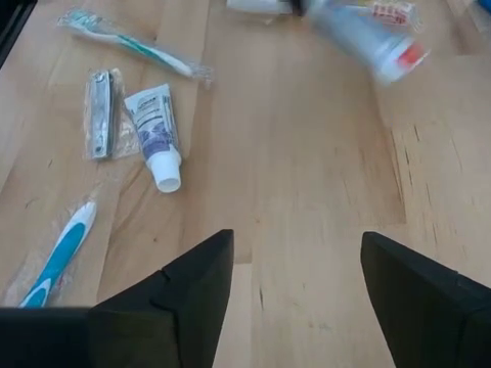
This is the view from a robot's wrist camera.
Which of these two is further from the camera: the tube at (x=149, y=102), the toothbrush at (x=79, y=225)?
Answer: the tube
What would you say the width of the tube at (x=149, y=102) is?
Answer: about 2.5 centimetres
